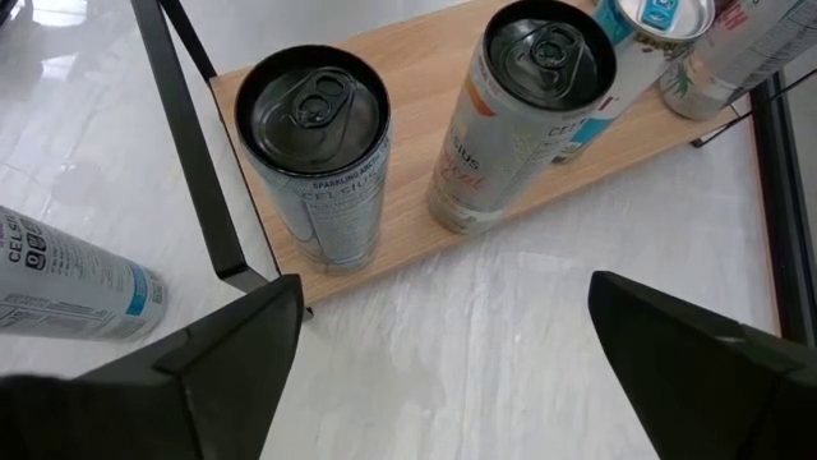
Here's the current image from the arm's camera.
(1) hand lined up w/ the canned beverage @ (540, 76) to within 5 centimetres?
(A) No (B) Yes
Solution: A
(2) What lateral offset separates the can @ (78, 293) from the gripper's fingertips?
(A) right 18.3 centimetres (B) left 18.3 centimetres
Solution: B
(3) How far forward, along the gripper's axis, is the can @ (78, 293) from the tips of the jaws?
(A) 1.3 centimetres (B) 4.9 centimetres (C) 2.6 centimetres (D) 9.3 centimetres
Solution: D
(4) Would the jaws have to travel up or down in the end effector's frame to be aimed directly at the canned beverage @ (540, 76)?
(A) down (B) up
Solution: B
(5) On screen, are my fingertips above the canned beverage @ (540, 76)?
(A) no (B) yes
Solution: A
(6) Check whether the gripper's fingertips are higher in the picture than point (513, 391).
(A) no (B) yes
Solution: B
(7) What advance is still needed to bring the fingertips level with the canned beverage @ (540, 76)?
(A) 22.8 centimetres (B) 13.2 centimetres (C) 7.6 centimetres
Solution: C
